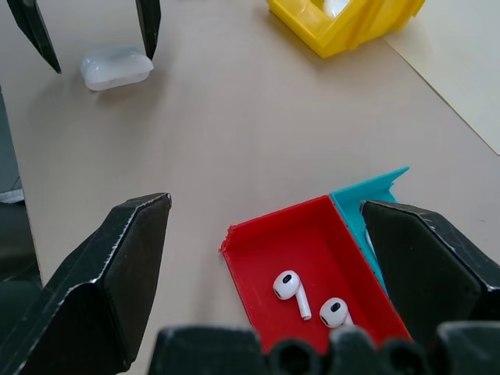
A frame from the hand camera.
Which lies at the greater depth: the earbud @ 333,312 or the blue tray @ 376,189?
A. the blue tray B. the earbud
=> A. the blue tray
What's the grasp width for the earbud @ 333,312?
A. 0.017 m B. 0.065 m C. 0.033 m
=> A. 0.017 m
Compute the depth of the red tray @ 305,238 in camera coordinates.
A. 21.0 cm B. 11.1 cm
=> A. 21.0 cm
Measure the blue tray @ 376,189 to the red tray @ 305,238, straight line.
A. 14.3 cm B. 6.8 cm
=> B. 6.8 cm
